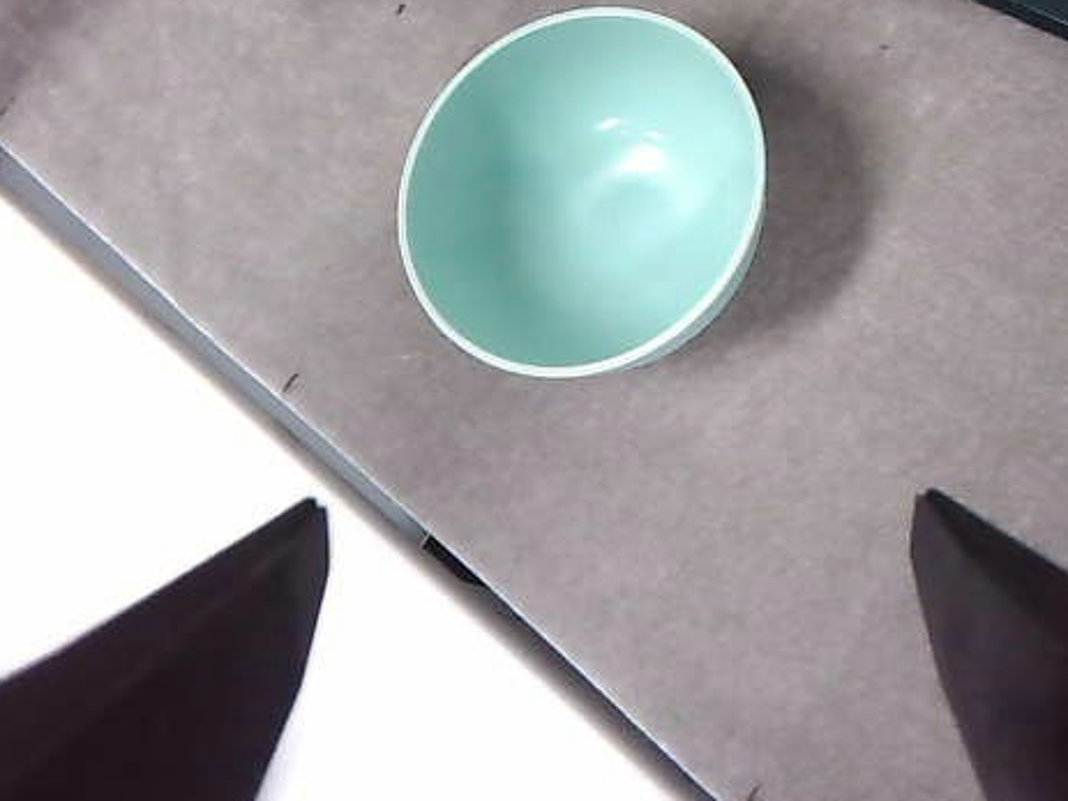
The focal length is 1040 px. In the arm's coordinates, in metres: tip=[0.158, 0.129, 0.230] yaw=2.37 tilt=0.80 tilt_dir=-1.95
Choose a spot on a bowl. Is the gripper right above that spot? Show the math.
Bowl: pixel (587, 192)
Going straight down, the gripper lands at: (876, 612)
Error right in the image ≈ -0.088 m
Error up in the image ≈ 0.142 m
Image right, in the arm's axes = (cos(yaw), sin(yaw)) = (cos(2.37), sin(2.37)) = (-0.717, 0.697)
Image up, in the arm's axes = (-sin(yaw), cos(yaw)) = (-0.697, -0.717)
Move = error right × image right + error up × image up = -0.088 × (-0.717, 0.697) + 0.142 × (-0.697, -0.717) = (-0.036, -0.163) m
Target = tip + move = (0.158, 0.129) + (-0.036, -0.163) = (0.122, -0.034) m
Length of the move = √((-0.036)² + (-0.163)²) = 0.167 m
Lined up (within 0.02 m)? 0.167 ≥ 0.02, so no
